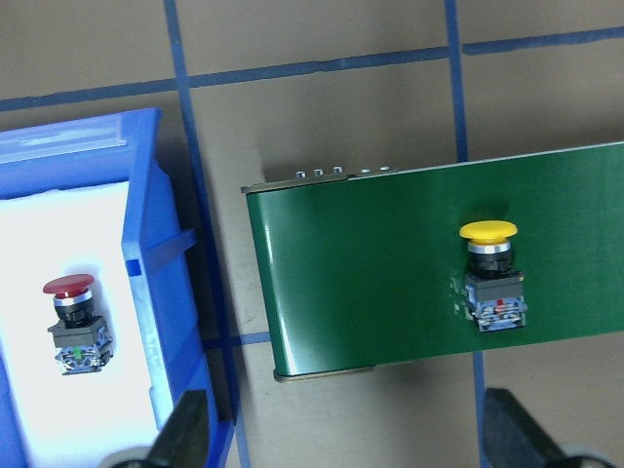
Which appears later when sweeping across the photo from right to left, the red-capped button near 74,285 or the yellow cap near 486,233?
The red-capped button
If the yellow cap near 486,233 had been mistakenly moved to exactly where the red-capped button near 74,285 is, which way would it need to go back in the image, left or right?
Right
